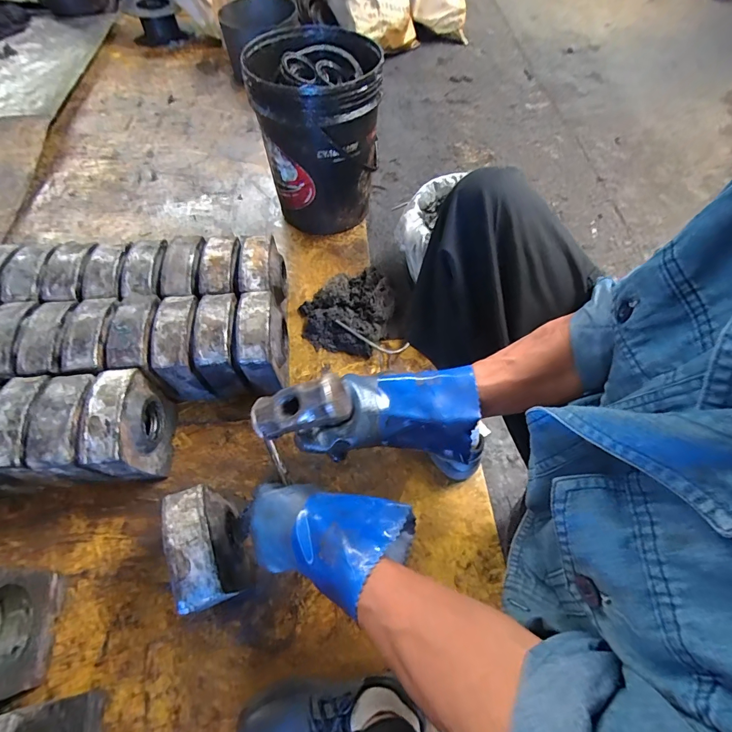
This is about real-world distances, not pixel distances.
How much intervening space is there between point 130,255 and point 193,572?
636 mm

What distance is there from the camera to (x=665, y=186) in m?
1.283

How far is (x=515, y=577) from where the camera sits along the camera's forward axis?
369 millimetres

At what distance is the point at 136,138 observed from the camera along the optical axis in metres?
1.363

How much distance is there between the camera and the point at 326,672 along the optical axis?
23.72 inches

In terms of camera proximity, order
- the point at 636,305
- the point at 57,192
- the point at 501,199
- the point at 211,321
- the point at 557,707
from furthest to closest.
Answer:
the point at 57,192 > the point at 211,321 > the point at 501,199 > the point at 636,305 > the point at 557,707

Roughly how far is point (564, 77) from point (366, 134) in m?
1.345

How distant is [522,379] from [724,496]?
24.7cm

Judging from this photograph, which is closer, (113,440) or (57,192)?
(113,440)

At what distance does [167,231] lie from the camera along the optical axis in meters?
1.103

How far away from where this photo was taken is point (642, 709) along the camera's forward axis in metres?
0.182

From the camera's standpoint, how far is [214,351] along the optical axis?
689 millimetres

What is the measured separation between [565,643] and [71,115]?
6.788 feet

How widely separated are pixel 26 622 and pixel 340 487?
0.527 meters

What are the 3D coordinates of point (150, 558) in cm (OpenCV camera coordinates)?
(-39.1, 34.9, 68.6)

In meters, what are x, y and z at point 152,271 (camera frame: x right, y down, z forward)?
(-0.436, -0.192, 0.772)

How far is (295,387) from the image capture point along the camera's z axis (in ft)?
1.194

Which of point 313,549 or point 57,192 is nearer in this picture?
point 313,549

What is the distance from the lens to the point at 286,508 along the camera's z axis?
0.433m

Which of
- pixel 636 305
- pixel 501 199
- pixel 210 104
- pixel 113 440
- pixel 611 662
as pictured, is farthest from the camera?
pixel 210 104

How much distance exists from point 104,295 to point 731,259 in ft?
2.991

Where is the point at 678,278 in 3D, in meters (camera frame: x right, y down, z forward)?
(0.210, -0.058, 0.254)

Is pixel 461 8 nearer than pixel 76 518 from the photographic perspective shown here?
No
